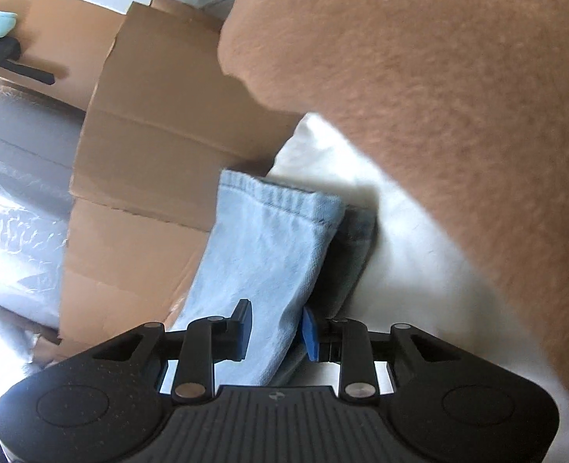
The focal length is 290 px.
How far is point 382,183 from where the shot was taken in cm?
14.5

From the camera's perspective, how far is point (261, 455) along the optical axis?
38mm

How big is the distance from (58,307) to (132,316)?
22.2cm

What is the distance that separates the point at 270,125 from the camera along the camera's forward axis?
10.96 inches

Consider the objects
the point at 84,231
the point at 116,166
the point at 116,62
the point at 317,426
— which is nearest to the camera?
the point at 317,426

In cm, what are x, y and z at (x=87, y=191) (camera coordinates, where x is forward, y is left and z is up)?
(27.8, 23.0, 4.9)

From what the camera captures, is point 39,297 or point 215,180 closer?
point 215,180

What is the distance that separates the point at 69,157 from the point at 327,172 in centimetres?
53.1

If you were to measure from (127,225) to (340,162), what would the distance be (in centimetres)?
28.6

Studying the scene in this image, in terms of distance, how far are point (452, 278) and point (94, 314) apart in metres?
0.590

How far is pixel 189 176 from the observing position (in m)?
0.299

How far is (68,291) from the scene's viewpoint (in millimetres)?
415

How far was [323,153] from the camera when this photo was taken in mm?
201

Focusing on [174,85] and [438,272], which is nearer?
[438,272]

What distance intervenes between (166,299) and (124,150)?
0.273 metres

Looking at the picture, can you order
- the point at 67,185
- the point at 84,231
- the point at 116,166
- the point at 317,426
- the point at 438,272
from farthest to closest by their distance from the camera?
the point at 67,185
the point at 84,231
the point at 116,166
the point at 438,272
the point at 317,426

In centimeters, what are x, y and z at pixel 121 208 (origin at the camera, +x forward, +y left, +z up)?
(31.0, 19.8, 3.0)

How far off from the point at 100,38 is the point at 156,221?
0.389 metres

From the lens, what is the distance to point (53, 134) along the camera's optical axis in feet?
1.428

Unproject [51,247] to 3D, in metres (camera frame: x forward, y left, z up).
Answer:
(0.407, 0.434, -0.025)

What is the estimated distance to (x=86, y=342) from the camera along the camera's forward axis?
0.522 meters

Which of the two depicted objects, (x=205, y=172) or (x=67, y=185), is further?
(x=67, y=185)

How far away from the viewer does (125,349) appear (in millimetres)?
71
